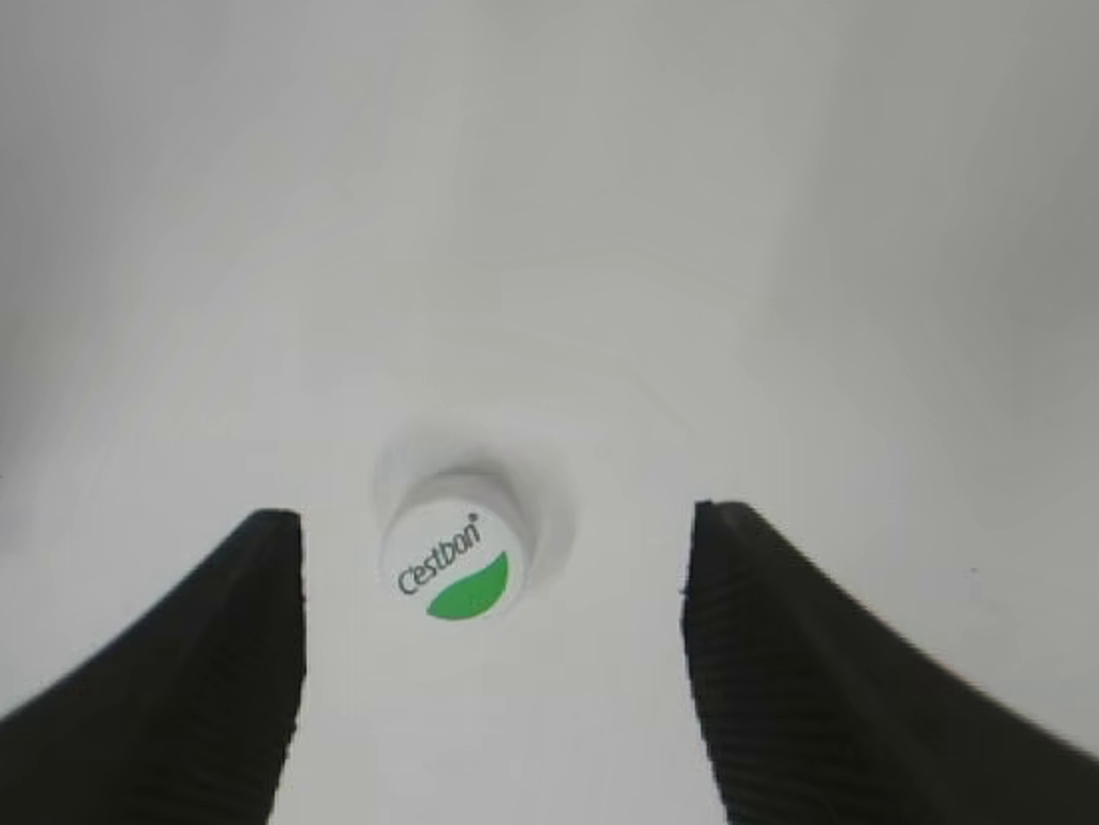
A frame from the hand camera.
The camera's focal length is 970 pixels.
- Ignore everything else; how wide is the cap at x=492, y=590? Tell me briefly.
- The cap at x=492, y=590: about 3.0 cm.
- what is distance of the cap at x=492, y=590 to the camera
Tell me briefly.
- Somewhere near 20.0 cm.
